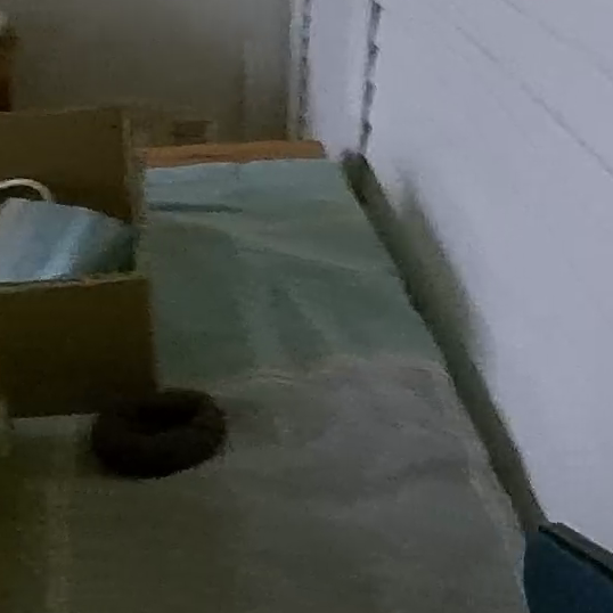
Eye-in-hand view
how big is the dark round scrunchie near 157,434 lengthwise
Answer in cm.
4.9 centimetres
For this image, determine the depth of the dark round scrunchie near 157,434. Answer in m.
0.286 metres
